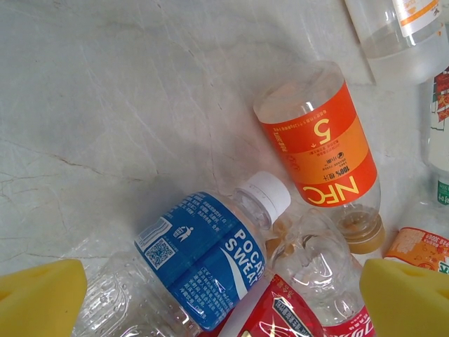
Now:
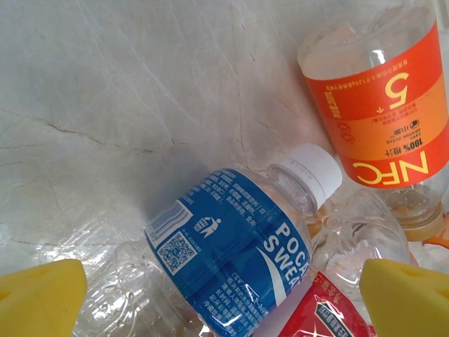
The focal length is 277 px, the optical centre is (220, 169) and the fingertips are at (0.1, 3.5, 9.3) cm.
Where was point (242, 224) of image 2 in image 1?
[209, 230]
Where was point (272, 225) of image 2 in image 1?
[231, 230]
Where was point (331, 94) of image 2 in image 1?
[278, 134]
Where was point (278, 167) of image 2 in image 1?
[241, 190]
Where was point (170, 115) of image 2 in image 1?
[155, 151]
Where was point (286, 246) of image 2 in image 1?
[242, 246]
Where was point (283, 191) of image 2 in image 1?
[245, 209]
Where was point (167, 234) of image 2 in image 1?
[152, 240]
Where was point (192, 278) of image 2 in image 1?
[171, 271]
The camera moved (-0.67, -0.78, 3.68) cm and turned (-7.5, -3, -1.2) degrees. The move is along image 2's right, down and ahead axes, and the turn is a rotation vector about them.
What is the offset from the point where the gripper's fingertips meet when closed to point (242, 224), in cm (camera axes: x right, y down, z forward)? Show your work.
Same point in image 1: (209, 230)
Lens distortion: small
Corrected for the turn = (209, 230) rotated by (7.5, 3, 1.2) degrees = (223, 193)
Disparity in y = 193 - 224 = -31 px
Pixels from centre = 193 - 169 = 24 px
Depth = (focal length * move down - pixels from centre * move ahead) / disparity = (277 * (-0.78) - 24 * 3.68) / (-31) = (-216.06 - 88.32) / (-31) = -304.38 / (-31) = 9.8 cm
Right of the camera = (x - centre x) * depth / focal length = (242 - 220) * 9.8 / 277 = 0.8 cm
Down from the camera = (y - centre y) * depth / focal length = (224 - 169) * 9.8 / 277 = 1.9 cm
Offset = (right, down, depth) - fingertips = (0.8, 1.9, 9.8) - (0.1, 3.5, 9.3) = (0.7, -1.6, 0.5) cm
Between the fingers? maybe
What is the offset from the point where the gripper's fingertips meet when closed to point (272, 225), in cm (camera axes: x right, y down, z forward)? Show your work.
Same point in image 1: (231, 230)
Lens distortion: small
Corrected for the turn = (231, 230) rotated by (7.5, 3, 1.2) degrees = (244, 193)
Disparity in y = 193 - 225 = -32 px
Pixels from centre = 193 - 169 = 24 px
Depth = (focal length * move down - pixels from centre * move ahead) / disparity = (277 * (-0.78) - 24 * 3.68) / (-32) = (-216.06 - 88.32) / (-32) = -304.38 / (-32) = 9.5 cm
Right of the camera = (x - centre x) * depth / focal length = (272 - 220) * 9.5 / 277 = 1.8 cm
Down from the camera = (y - centre y) * depth / focal length = (225 - 169) * 9.5 / 277 = 1.9 cm
Offset = (right, down, depth) - fingertips = (1.8, 1.9, 9.5) - (0.1, 3.5, 9.3) = (1.7, -1.6, 0.2) cm
Between the fingers? maybe
